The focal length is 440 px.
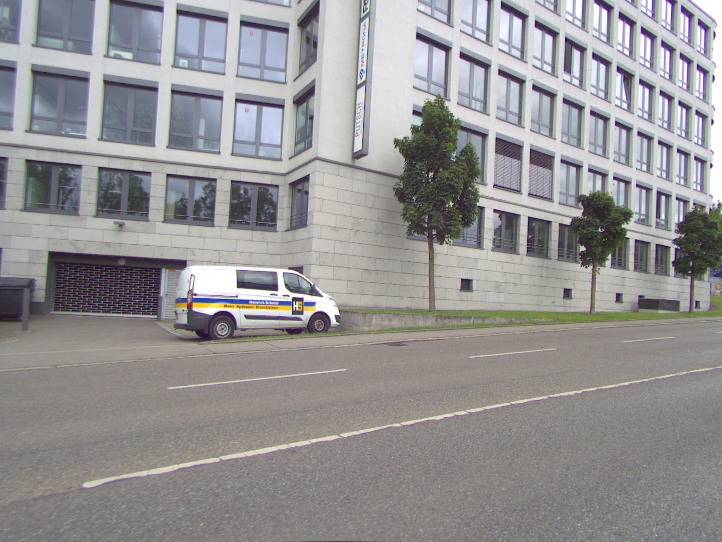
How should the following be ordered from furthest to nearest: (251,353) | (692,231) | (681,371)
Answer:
(692,231) > (251,353) > (681,371)

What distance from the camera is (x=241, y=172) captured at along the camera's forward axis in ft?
63.7

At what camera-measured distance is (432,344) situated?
11061 millimetres

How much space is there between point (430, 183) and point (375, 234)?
3.32 m

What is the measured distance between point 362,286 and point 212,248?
670cm

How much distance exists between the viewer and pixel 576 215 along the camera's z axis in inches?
942

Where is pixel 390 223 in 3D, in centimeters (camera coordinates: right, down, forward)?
(124, -198, 1931)

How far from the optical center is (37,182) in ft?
61.7

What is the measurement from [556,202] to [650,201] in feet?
34.5

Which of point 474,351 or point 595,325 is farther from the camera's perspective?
point 595,325

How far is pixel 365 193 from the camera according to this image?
61.0 feet

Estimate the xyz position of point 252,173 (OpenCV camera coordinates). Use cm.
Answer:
(-482, -416, 1953)

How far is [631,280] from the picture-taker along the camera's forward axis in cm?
3023

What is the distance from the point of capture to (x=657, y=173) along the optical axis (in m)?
33.1

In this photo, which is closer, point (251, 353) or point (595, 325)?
point (251, 353)

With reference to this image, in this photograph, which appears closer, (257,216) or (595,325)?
(595,325)

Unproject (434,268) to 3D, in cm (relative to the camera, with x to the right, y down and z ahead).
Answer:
(338, -10, 2072)

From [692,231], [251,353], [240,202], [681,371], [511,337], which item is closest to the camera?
[681,371]

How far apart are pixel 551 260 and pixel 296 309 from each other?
17887 millimetres

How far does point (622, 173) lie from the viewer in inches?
1181

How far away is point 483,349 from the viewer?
33.4ft

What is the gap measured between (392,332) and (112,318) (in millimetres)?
10842

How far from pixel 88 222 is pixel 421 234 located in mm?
14212
